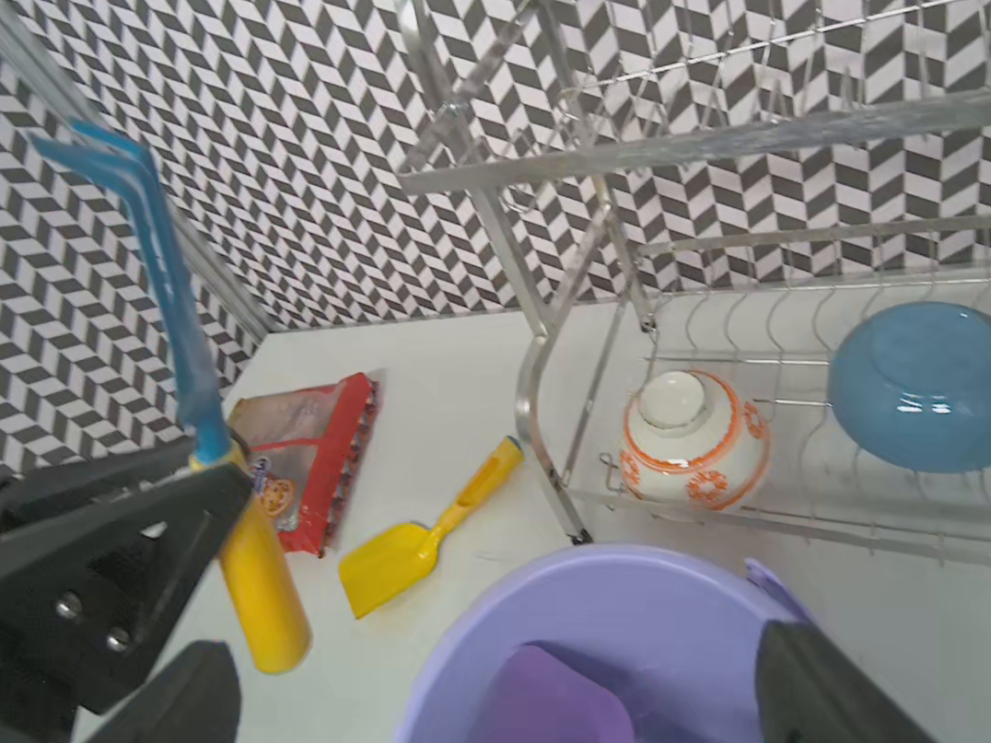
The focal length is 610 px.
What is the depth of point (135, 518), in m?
0.208
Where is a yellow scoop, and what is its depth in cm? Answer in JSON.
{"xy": [405, 549], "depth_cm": 55.4}
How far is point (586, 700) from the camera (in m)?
0.328
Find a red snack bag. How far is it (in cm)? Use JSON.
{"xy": [322, 461], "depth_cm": 65.0}
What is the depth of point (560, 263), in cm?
69.2
